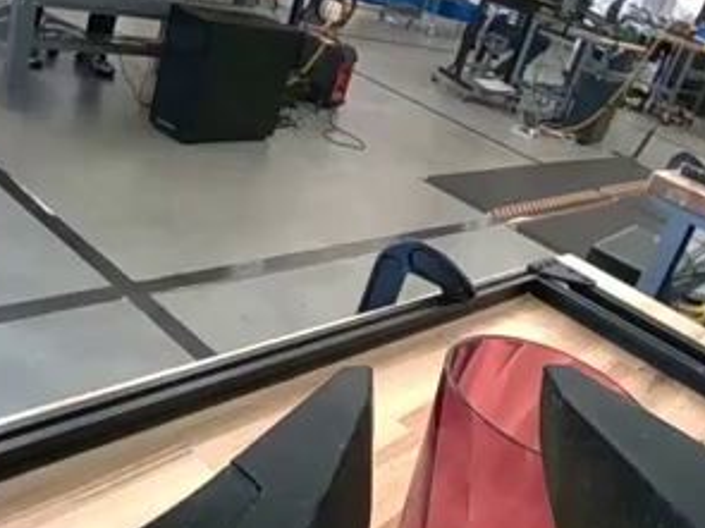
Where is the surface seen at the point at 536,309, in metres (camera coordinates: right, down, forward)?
(0.193, 0.047, 0.801)

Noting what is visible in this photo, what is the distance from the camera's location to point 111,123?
11.969 feet

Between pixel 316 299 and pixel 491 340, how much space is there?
236.7cm

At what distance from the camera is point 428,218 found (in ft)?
12.316

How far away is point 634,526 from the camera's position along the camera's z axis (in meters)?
0.073

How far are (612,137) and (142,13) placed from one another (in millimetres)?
3722

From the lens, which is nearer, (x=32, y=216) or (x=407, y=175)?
(x=32, y=216)

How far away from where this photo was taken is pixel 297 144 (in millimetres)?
4225

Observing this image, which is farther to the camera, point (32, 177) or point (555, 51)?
point (555, 51)

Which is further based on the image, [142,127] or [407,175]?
[407,175]

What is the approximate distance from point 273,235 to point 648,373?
2417 millimetres

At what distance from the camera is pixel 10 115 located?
338.3 centimetres

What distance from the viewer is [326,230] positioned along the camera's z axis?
3.274 m

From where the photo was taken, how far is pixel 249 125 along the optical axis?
3.900m

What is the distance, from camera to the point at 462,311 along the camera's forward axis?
0.729 meters

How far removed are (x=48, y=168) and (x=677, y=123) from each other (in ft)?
14.643

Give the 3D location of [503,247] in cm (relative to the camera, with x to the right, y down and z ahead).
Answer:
(72.7, -8.1, 369.3)

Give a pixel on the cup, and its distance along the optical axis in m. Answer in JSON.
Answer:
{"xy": [479, 490], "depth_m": 0.287}
